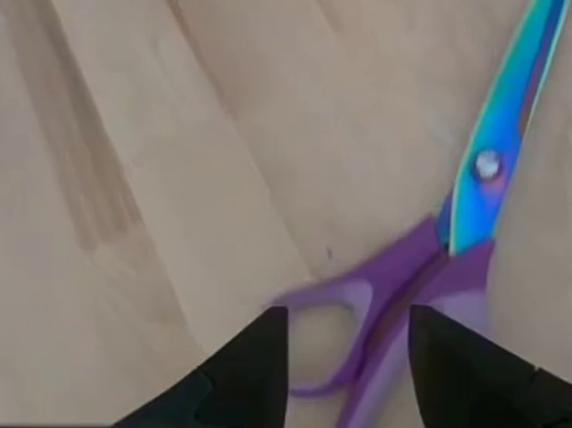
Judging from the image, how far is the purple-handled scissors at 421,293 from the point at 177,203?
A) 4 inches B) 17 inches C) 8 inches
A)
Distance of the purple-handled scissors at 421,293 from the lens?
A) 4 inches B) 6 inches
B)
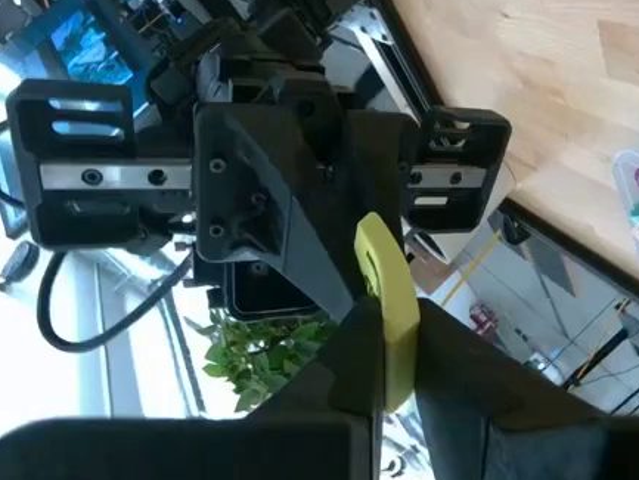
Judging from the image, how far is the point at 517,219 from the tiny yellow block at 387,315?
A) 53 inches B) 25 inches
B)
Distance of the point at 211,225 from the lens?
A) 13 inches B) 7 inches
B)
